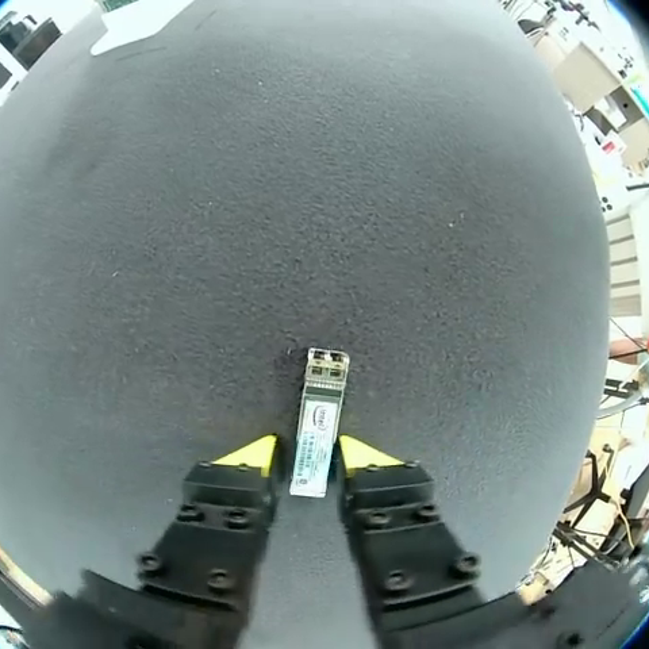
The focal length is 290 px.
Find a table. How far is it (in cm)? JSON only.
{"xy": [268, 203], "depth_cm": 10.3}
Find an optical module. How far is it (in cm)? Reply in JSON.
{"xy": [317, 430], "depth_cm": 9.4}
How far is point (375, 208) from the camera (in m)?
0.104
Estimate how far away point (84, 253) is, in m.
0.100
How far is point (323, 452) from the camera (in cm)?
9.5
